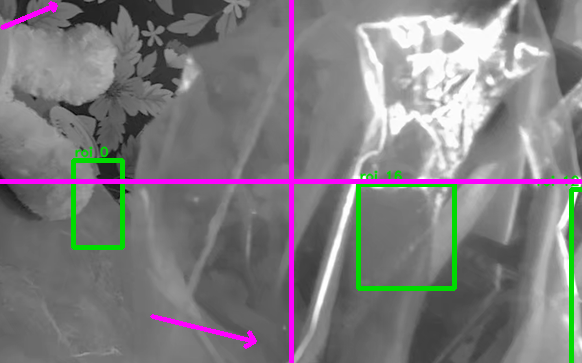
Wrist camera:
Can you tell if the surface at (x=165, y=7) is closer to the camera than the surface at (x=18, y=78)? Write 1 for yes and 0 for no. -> 0
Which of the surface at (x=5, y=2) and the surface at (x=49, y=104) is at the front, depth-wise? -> The surface at (x=49, y=104)
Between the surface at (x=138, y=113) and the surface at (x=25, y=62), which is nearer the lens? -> The surface at (x=25, y=62)
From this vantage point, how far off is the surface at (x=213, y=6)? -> Around 0.610 m
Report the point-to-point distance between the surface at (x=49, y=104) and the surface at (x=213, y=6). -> Around 0.248 m
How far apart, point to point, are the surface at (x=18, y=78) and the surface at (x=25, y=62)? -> Around 0.015 m
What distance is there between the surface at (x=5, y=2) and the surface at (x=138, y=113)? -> Around 0.208 m
